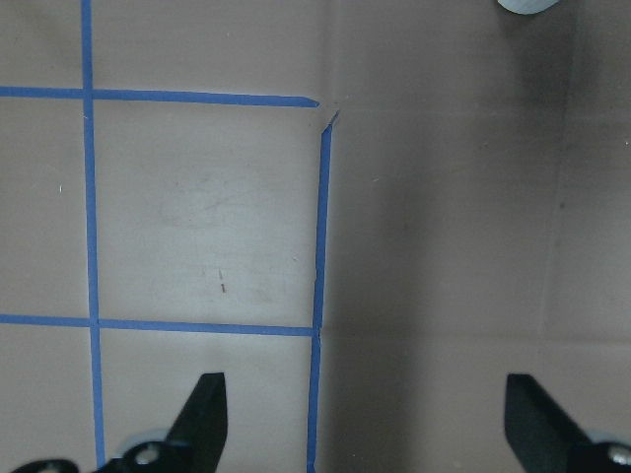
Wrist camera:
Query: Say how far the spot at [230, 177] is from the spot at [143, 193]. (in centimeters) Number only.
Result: 9.1
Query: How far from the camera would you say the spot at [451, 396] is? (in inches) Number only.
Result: 19.7
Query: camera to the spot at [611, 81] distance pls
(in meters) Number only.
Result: 0.451
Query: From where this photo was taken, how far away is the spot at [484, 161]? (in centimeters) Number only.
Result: 46.3
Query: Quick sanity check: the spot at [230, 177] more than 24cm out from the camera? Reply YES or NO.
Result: YES.
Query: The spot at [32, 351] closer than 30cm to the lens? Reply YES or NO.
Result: NO.
